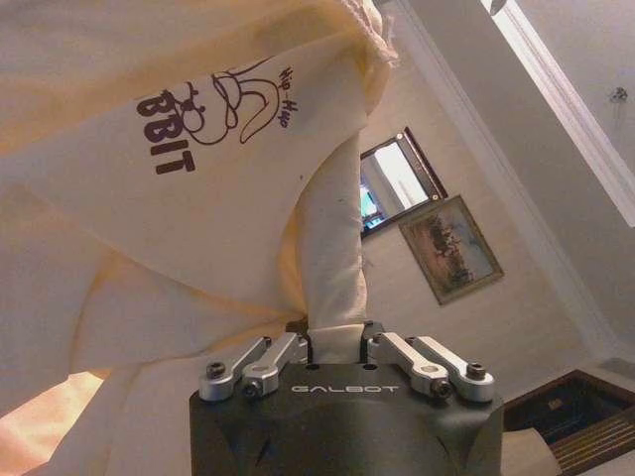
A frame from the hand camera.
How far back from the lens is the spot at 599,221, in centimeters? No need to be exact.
268 cm.

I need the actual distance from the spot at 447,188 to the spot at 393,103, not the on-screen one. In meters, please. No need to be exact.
0.98 m.

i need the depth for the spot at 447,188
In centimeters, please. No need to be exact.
358 cm.

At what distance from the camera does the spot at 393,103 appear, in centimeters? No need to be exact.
373 cm.

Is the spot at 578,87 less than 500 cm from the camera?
Yes.

